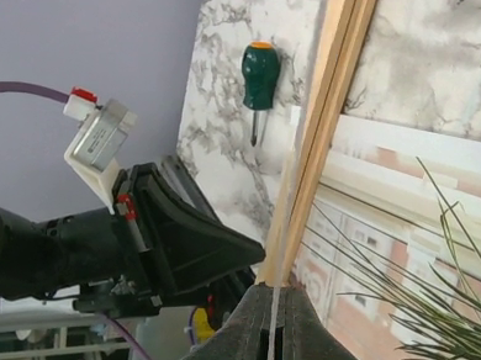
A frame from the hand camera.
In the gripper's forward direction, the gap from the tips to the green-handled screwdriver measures 0.32 metres.
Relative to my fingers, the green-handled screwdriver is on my left.
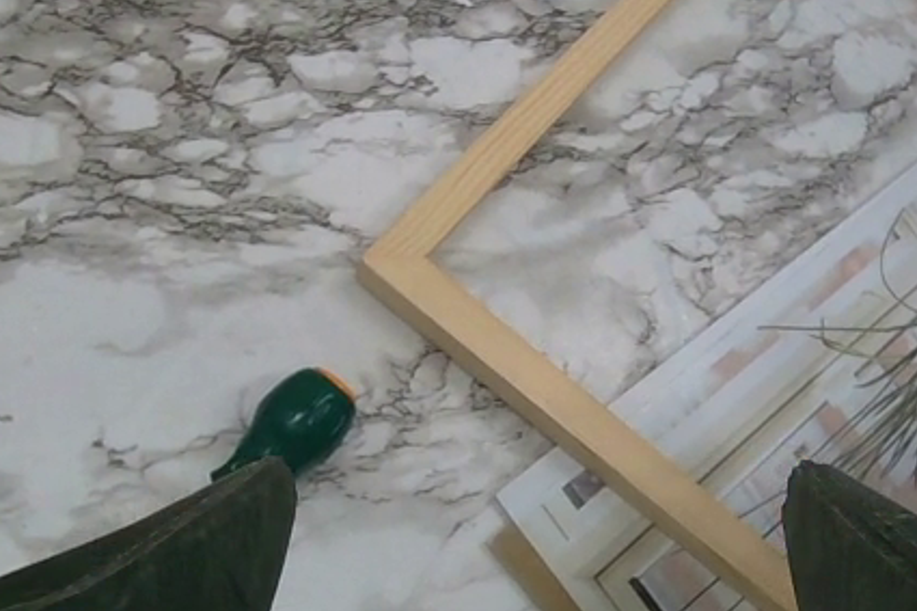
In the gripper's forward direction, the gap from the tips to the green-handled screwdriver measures 0.11 metres.
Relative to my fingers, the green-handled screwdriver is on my left.
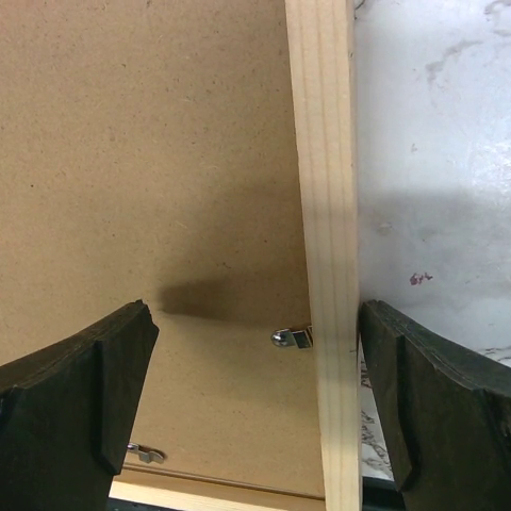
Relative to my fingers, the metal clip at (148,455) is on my left.
